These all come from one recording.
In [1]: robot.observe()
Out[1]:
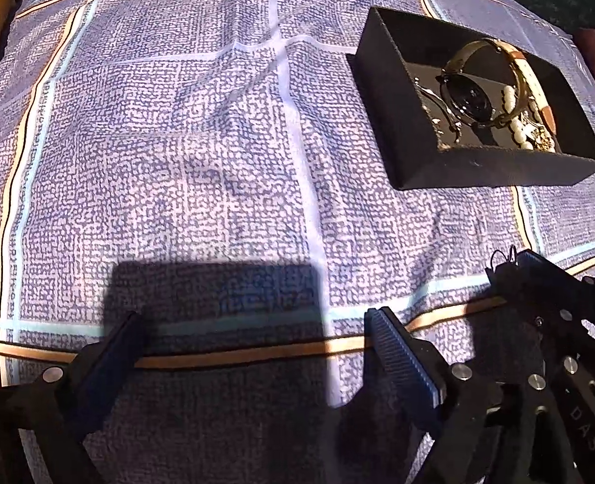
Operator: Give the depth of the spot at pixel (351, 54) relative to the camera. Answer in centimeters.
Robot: Maybe 16.0 centimetres.
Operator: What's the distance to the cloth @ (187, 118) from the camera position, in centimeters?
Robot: The cloth @ (187, 118) sits about 13.1 centimetres away.
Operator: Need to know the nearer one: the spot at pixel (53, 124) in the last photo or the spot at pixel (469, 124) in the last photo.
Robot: Closer: the spot at pixel (53, 124) in the last photo
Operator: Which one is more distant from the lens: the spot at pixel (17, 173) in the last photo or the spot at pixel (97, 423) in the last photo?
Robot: The spot at pixel (17, 173) in the last photo, by depth.
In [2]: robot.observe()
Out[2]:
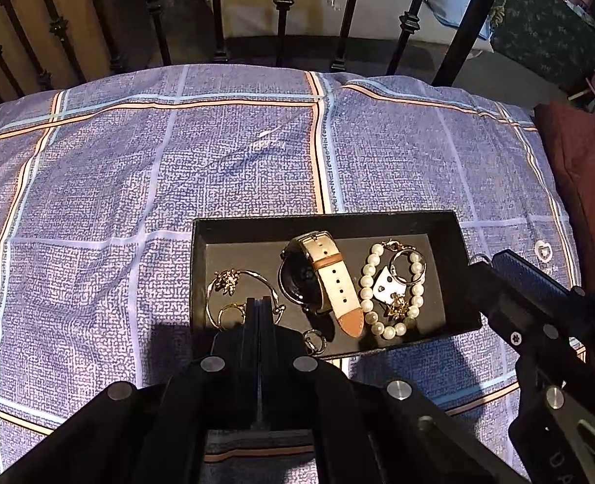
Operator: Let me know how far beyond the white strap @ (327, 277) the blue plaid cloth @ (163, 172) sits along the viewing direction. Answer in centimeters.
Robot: About 6.7 centimetres.
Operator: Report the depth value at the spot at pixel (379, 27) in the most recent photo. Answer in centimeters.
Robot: Roughly 78.6 centimetres.
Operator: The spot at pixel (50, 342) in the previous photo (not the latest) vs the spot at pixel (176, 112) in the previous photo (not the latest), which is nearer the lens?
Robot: The nearer one is the spot at pixel (50, 342) in the previous photo (not the latest).
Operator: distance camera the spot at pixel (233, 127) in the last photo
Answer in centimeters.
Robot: I'd say 26.5 centimetres.
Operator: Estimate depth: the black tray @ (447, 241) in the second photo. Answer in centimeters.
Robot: Roughly 22.7 centimetres from the viewpoint.
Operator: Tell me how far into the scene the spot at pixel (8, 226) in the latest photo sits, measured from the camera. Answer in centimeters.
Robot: The spot at pixel (8, 226) in the latest photo sits about 18.8 centimetres away.
